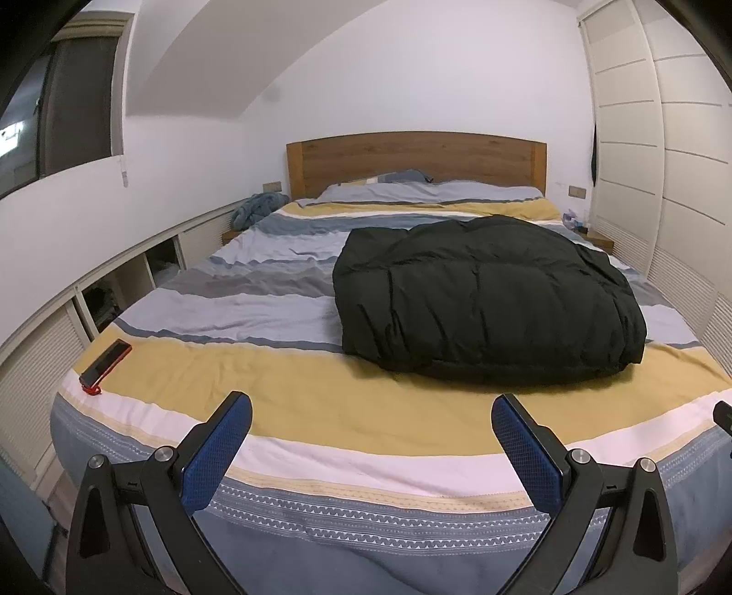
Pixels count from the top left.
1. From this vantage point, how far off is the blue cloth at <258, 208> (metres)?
1.748m from the camera.
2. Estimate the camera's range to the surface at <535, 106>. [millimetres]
Somewhere near 1306mm.
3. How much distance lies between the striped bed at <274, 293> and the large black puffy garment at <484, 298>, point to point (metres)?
roughly 0.501m
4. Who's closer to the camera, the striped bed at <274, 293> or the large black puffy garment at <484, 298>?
The large black puffy garment.
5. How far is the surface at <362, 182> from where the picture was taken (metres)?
Roughly 1.706m.
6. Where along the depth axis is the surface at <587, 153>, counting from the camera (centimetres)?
Around 136.4cm.
